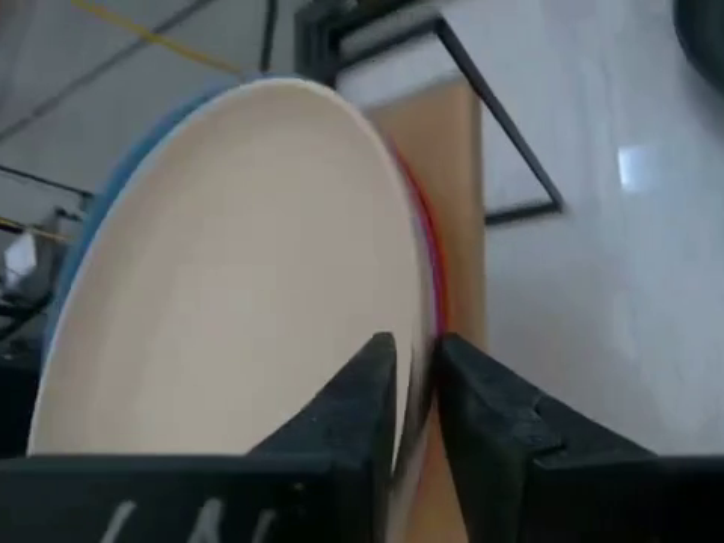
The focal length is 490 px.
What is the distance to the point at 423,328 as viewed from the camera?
109 mm

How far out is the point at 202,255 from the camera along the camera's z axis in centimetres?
19.7

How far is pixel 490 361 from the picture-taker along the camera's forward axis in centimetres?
8.9

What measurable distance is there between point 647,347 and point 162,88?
8.939 feet

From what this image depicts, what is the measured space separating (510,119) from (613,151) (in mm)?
68

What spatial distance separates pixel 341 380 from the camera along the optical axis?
8.1 cm

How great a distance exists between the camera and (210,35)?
7.675 ft

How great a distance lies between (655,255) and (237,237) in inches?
9.12

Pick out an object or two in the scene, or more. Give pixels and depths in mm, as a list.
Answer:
- shelf (451, 196): 182 mm

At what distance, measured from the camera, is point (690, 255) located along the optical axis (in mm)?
262

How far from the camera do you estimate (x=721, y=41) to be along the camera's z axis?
0.879 feet

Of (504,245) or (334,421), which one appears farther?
(504,245)

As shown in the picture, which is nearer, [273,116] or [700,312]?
[273,116]

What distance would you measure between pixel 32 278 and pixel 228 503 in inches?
120.69

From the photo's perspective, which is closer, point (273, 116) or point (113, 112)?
point (273, 116)

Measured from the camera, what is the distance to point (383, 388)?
3.04 inches

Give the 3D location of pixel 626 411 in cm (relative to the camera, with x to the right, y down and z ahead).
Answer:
(14.5, 7.6, 26.0)

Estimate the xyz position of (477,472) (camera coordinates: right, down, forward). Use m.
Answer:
(0.019, 0.033, 0.079)
